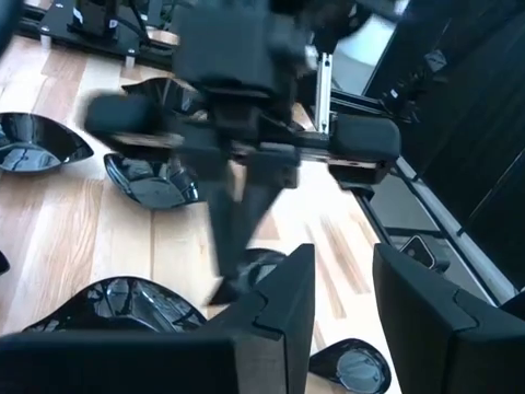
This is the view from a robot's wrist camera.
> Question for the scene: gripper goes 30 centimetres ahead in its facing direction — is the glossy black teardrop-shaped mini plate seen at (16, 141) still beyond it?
no
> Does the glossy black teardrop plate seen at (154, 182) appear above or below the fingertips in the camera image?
above
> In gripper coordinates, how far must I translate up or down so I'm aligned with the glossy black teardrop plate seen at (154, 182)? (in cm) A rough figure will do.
5 centimetres down
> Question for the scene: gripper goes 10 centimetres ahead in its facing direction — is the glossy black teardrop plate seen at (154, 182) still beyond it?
yes
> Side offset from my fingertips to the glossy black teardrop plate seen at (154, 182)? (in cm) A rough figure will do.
17 centimetres left
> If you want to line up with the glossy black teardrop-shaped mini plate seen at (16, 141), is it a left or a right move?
left
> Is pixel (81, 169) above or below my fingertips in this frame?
above
